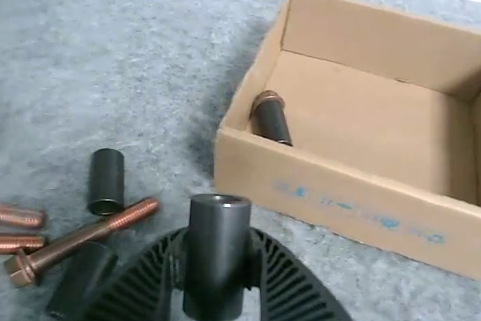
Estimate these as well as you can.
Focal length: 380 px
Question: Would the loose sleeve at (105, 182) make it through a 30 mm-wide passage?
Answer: Yes.

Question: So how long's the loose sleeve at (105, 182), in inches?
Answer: I make the loose sleeve at (105, 182) about 1.5 in.

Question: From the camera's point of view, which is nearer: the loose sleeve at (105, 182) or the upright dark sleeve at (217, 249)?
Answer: It looks like the upright dark sleeve is nearer.

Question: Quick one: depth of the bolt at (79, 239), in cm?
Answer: I'd say 18.0 cm.

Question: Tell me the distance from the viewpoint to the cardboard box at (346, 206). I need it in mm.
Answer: Looks like 179 mm.

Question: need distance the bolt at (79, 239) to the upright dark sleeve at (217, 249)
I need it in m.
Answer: Close to 0.096 m.

